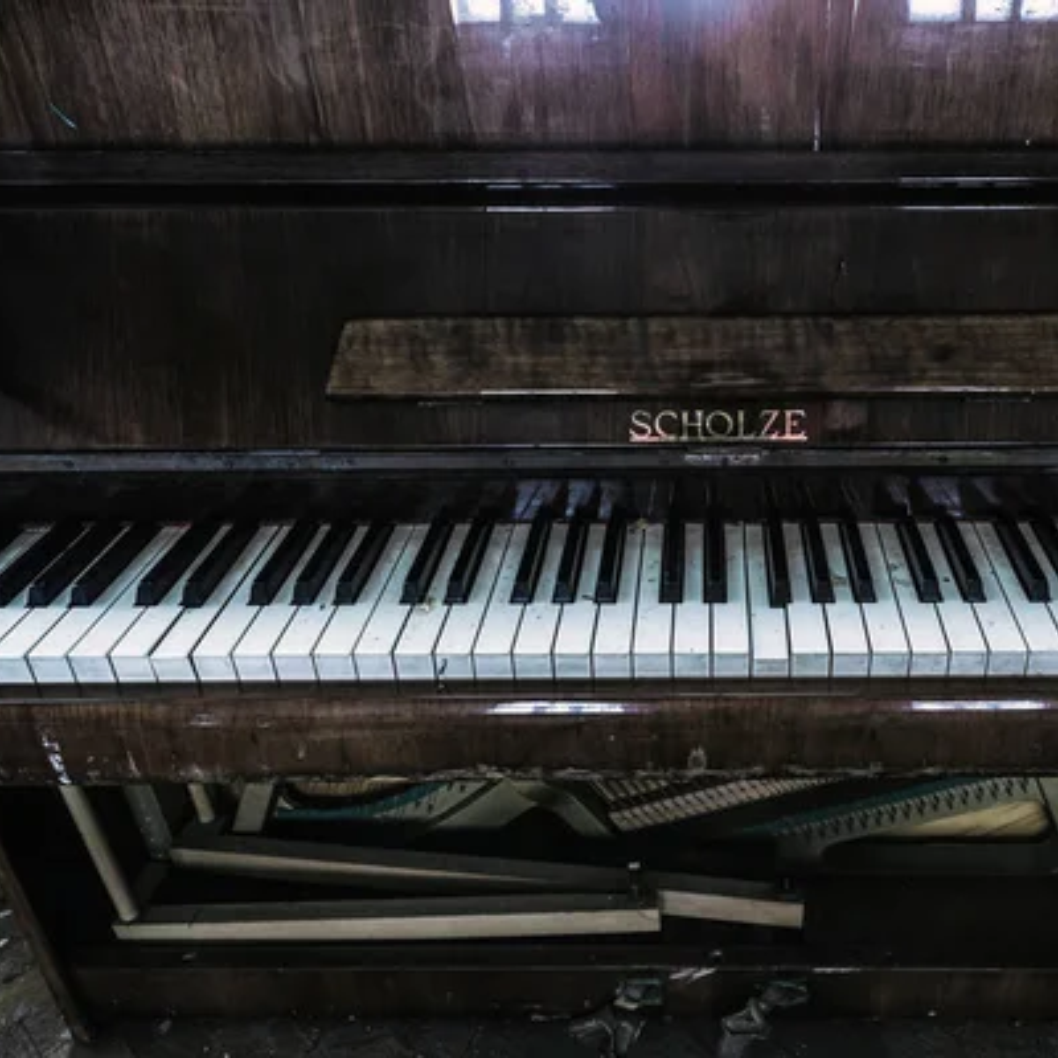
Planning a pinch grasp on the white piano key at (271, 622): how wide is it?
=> Maybe 20 mm.
